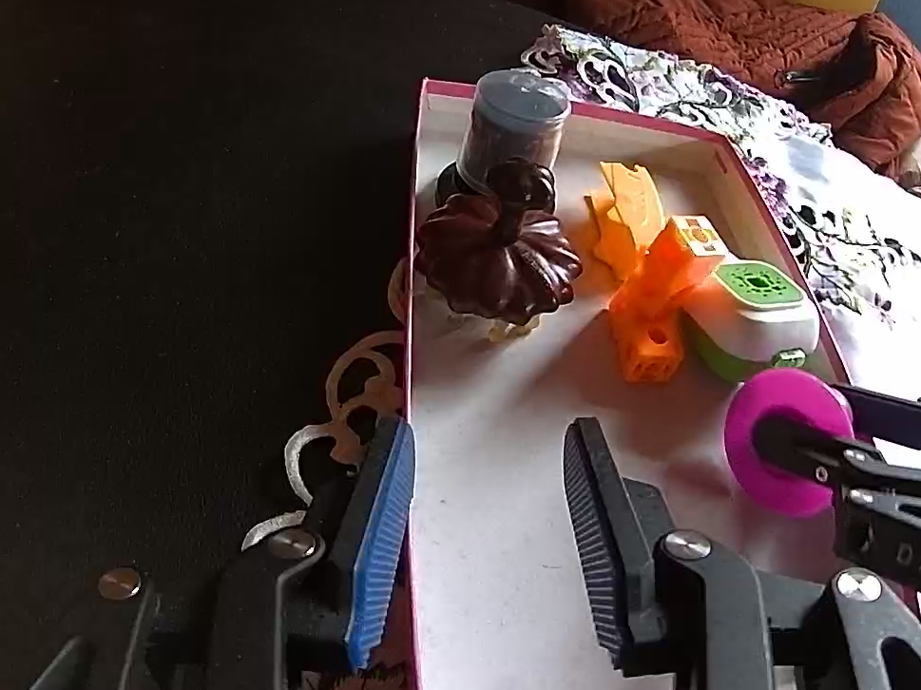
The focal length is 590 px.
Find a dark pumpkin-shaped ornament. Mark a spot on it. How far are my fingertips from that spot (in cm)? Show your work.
Where the fingertips would meet: at (486, 430), depth ≈ 13.1 cm
Dark pumpkin-shaped ornament: at (498, 255), depth ≈ 21.5 cm
Forward = object depth - fingertip depth = 21.5 - 13.1 = 8.4 cm
Right of the fingertips ≈ 0.4 cm
Down from the fingertips ≈ -4.3 cm
Distance = √(forward² + right² + down²) = √(8.4² + 0.4² + (-4.3)²) = 9.4 cm
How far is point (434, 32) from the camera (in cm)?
40.9
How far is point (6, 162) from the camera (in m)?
0.24
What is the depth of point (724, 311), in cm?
21.6
